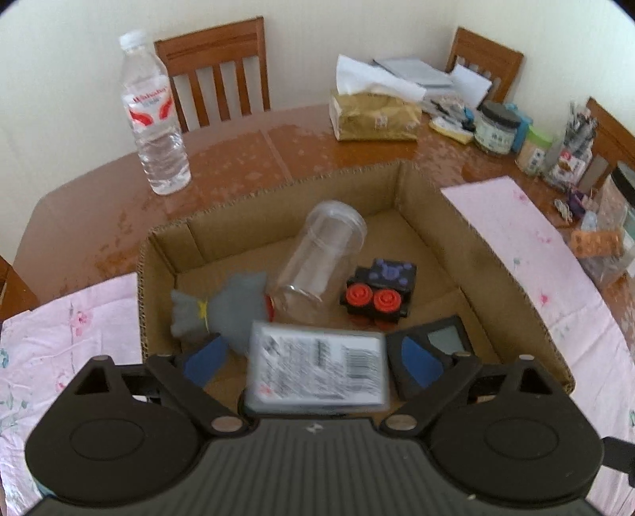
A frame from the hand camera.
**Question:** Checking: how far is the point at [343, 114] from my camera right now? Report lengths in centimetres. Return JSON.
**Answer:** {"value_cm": 38.2}

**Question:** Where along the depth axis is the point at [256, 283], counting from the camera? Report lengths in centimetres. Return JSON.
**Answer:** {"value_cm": 20.5}

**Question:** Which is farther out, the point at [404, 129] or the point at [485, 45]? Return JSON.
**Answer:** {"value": "point at [485, 45]"}

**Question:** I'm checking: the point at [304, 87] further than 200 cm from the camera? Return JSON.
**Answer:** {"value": false}

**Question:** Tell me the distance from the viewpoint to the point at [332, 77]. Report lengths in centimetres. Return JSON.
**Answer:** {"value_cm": 105.8}

